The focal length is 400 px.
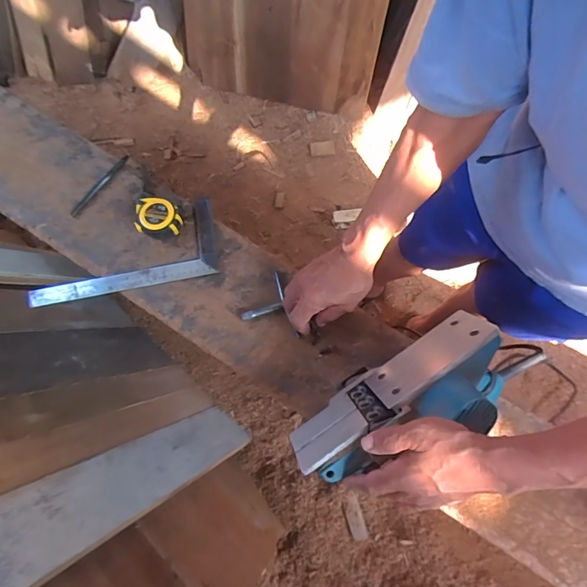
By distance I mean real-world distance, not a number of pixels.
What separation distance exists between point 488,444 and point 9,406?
699 millimetres

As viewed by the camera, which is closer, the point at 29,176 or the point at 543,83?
the point at 543,83

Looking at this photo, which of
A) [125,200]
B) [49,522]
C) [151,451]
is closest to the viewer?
[49,522]

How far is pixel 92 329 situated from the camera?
38.98 inches

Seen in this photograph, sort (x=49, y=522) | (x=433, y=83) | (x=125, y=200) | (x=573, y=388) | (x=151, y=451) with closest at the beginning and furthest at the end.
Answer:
(x=433, y=83)
(x=49, y=522)
(x=125, y=200)
(x=151, y=451)
(x=573, y=388)

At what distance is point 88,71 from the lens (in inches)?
55.32

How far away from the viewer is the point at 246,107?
145.1cm

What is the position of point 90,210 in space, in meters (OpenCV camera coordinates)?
(-0.338, -0.137, 0.668)

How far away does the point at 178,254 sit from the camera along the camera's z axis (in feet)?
2.106

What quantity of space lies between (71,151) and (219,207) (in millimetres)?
672

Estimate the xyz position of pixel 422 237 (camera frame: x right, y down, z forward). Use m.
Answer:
(0.236, -0.103, 0.736)

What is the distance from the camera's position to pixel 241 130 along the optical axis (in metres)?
1.413

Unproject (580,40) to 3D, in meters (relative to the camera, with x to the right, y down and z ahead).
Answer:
(0.167, -0.146, 0.233)

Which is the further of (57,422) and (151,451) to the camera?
(151,451)

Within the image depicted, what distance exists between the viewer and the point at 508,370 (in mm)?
516

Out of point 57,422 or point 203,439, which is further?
point 203,439

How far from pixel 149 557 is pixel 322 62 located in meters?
1.357

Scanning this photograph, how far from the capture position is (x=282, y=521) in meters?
0.907

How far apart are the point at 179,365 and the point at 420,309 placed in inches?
28.90

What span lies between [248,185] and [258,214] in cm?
11.3

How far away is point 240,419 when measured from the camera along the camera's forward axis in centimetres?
101.6

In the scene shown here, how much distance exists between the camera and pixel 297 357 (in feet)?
1.948

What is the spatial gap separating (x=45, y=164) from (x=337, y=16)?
0.929 meters
